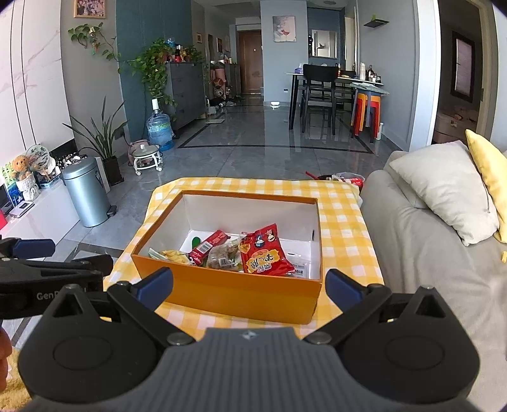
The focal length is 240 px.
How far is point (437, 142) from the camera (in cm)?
233.7
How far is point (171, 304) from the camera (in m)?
0.399
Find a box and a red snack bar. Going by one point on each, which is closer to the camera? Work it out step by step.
Box: pixel (284, 299), depth ≈ 32.3 cm
Red snack bar: pixel (263, 256), depth ≈ 43.2 cm
Compare the depths: 32.3 < 43.2
Closer: box
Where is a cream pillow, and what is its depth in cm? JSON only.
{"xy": [442, 173], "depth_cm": 56.0}
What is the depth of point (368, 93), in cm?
218.9
